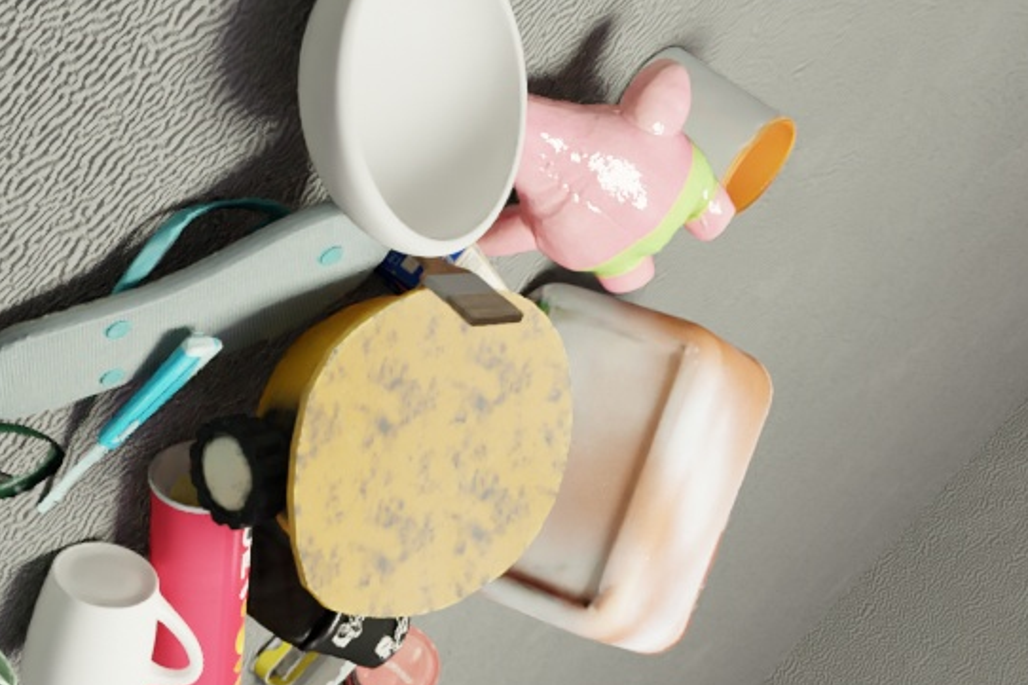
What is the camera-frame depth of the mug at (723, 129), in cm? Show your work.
Opposite edges: (664, 48), (759, 198)
Actual span across the line of sight ≈ 12.9 cm
Apparent span = √((759 - 664)² + (198 - 48)²) = 178 px
Focal length ≈ 1740 px
Distance = focal length · actual span / apparent span = 1740 · 12.9 / 178 = 126.1 cm
